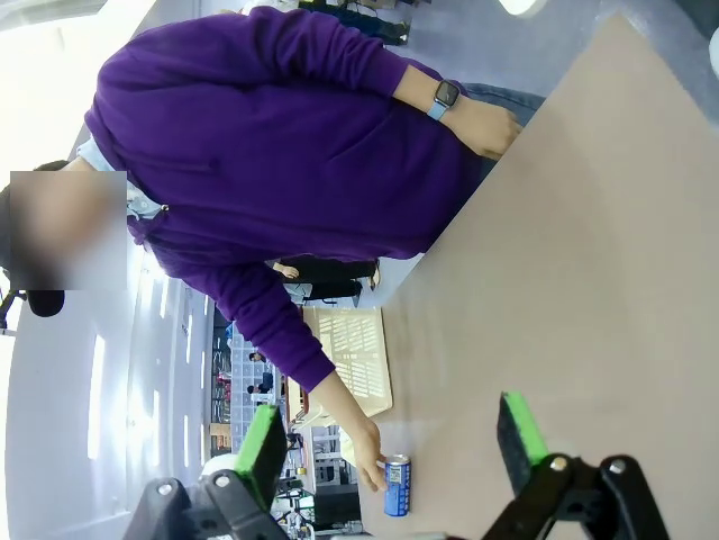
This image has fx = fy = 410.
Of the spot at pixel column 229, row 177 and the blue can @ column 398, row 486, which one is farther from the camera?
=> The blue can @ column 398, row 486
Of the spot at pixel column 682, row 209 and the spot at pixel column 246, row 146, which one is farther from the camera?
=> The spot at pixel column 246, row 146
Of the spot at pixel column 674, row 233 and the spot at pixel column 608, row 72, which one is farther from the camera?
=> The spot at pixel column 608, row 72
How far would I have to move to get from the blue can @ column 398, row 486 to the spot at pixel column 674, row 233 in a straight line?
=> 26.2 in
